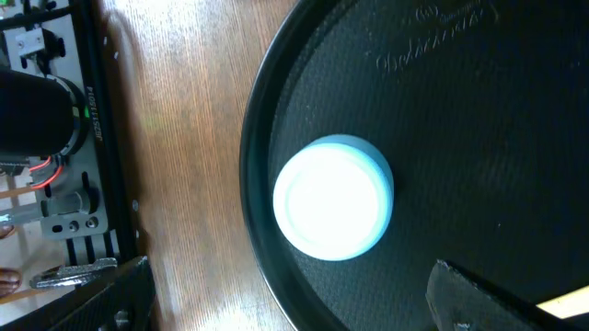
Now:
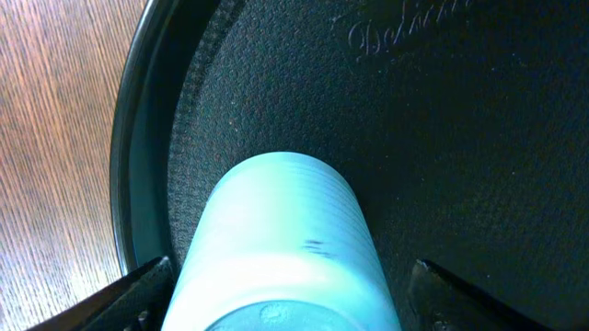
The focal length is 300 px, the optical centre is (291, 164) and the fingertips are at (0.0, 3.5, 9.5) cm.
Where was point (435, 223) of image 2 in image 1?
[449, 180]
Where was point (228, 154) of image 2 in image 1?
[305, 138]
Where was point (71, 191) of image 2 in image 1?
[213, 165]
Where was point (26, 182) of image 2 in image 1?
[191, 160]
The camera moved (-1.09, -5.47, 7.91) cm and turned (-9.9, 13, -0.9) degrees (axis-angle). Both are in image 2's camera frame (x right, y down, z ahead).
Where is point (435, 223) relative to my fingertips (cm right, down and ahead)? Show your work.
In image 1: (449, 180)
Lens distortion: small
Without the rotation = (449, 180) rotated by (9.9, -13, 0.9) degrees = (371, 130)
Disparity in y = 130 - 223 = -93 px
Pixels from centre = 130 - 164 = -34 px
Depth = (focal length * move down - pixels from centre * move ahead) / disparity = (300 * (-5.47) - (-34) * 7.91) / (-93) = (-1641 - (-268.94)) / (-93) = -1372.06 / (-93) = 14.8 cm
Right of the camera = (x - centre x) * depth / focal length = (435 - 291) * 14.8 / 300 = 7.1 cm
Down from the camera = (y - centre y) * depth / focal length = (223 - 164) * 14.8 / 300 = 2.9 cm
From the fingertips = (right, down, depth) - fingertips = (7.1, 2.9, 14.8) - (0.0, 3.5, 9.5) = (7.1, -0.6, 5.3) cm
Would the fingertips close on that exact spot? no
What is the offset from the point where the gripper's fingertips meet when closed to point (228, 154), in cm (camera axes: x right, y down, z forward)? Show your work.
In image 1: (305, 138)
Lens distortion: small
Without the rotation = (305, 138) rotated by (9.9, -13, 0.9) degrees = (236, 83)
Disparity in y = 83 - 154 = -71 px
Pixels from centre = 83 - 164 = -81 px
Depth = (focal length * move down - pixels from centre * move ahead) / disparity = (300 * (-5.47) - (-81) * 7.91) / (-71) = (-1641 - (-640.71)) / (-71) = -1000.29 / (-71) = 14.1 cm
Right of the camera = (x - centre x) * depth / focal length = (228 - 291) * 14.1 / 300 = -3.0 cm
Down from the camera = (y - centre y) * depth / focal length = (154 - 164) * 14.1 / 300 = -0.5 cm
From the fingertips = (right, down, depth) - fingertips = (-3.0, -0.5, 14.1) - (0.0, 3.5, 9.5) = (-3.0, -4.0, 4.6) cm
Would the fingertips close on that exact spot? no
